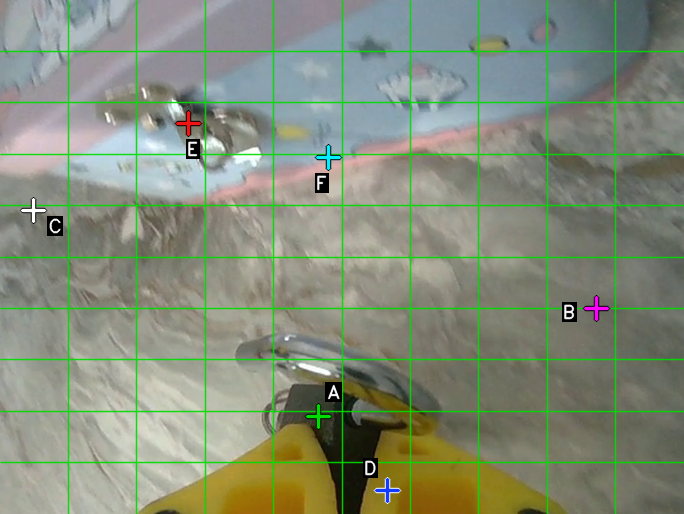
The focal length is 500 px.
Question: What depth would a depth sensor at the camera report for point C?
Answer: Roughly 0.329 m from the viewpoint.

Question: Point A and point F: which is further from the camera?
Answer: My answer is point F.

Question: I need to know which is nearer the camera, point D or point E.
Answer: Point D, by the look of it.

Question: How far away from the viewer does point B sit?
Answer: Maybe 0.101 m.

